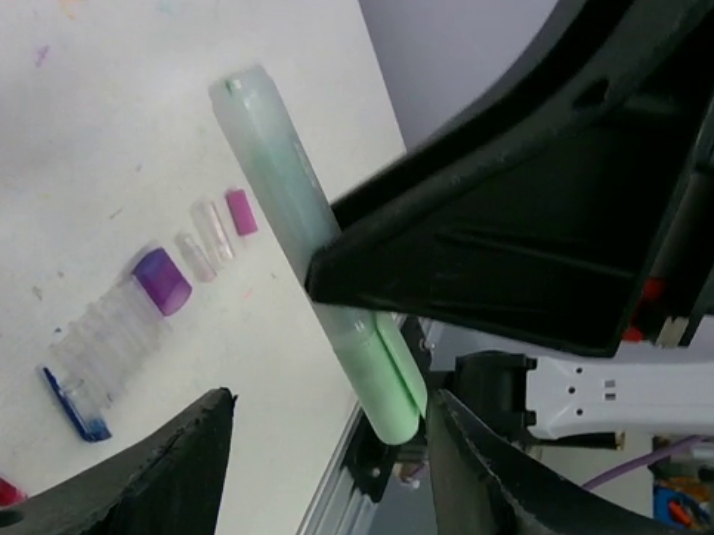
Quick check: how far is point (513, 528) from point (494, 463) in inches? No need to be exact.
approximately 1 inch
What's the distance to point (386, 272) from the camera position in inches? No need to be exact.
approximately 5 inches
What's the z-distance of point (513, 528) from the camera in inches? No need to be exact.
approximately 3 inches
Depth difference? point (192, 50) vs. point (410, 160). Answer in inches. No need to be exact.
approximately 9 inches
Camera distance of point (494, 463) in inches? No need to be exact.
approximately 4 inches
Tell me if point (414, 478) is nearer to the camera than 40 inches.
yes
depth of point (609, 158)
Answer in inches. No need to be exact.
approximately 5 inches
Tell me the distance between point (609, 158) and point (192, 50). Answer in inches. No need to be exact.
approximately 13 inches
